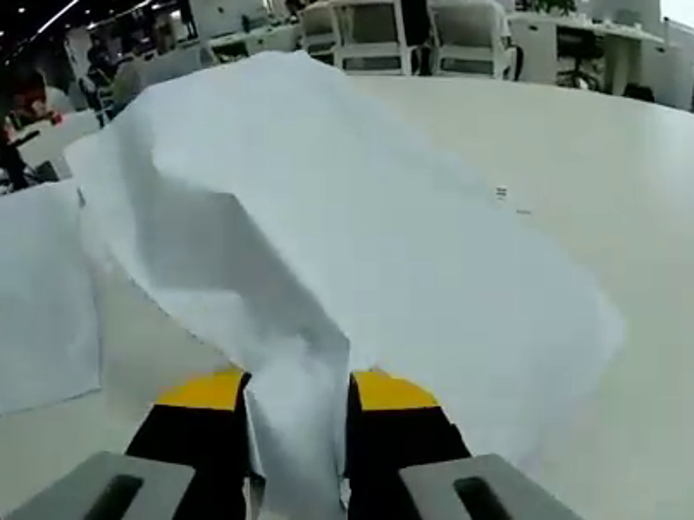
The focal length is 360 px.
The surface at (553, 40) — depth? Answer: 210.9 cm
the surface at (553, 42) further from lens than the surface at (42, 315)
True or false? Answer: true
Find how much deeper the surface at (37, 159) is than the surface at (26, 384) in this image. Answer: 110.6 cm
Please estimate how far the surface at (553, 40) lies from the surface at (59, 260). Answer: 315.2 cm
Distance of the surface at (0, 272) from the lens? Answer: 28.5 cm
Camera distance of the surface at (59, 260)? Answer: 33.4 cm
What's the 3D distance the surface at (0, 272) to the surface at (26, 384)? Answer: 14.2 cm
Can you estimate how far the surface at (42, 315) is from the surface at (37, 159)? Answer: 178.6 cm
